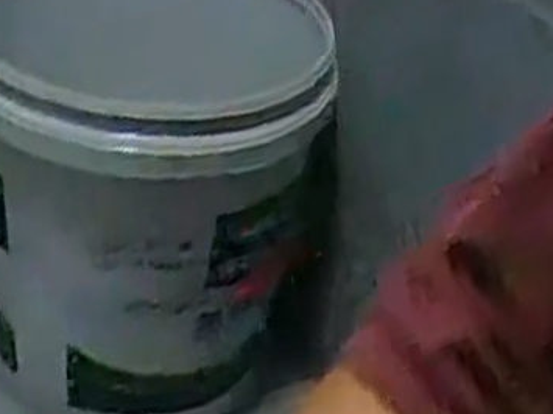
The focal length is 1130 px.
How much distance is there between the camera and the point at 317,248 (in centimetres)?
107.4

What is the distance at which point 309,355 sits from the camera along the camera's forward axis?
114.1cm

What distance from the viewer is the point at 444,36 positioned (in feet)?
3.387

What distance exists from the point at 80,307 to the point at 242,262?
170 mm

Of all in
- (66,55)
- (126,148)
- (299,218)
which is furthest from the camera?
(66,55)

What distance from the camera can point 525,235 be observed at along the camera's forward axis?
1.208 feet

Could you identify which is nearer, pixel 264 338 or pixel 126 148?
pixel 126 148

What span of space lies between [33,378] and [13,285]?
0.108 m

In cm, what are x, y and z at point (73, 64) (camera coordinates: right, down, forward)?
(-21.9, -15.4, 121.6)

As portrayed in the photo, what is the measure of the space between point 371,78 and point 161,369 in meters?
0.334

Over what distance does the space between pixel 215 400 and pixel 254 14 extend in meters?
0.410

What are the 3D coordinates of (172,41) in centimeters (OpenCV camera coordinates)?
(-11.1, -17.6, 120.0)

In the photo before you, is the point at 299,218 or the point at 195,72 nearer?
the point at 299,218

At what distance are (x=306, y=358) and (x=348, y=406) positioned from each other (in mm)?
771

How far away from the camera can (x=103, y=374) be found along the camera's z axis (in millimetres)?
1057

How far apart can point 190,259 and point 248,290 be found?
0.082 meters

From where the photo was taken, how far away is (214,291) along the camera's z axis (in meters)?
1.026

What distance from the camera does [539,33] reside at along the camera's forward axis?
3.512 ft

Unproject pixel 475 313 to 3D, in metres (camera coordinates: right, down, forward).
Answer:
(0.064, 0.034, 0.371)

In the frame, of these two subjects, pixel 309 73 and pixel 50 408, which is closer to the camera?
pixel 309 73

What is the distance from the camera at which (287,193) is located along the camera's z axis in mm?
996

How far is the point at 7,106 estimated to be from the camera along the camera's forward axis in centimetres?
87.0

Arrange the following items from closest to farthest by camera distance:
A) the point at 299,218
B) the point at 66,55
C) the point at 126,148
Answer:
1. the point at 126,148
2. the point at 299,218
3. the point at 66,55
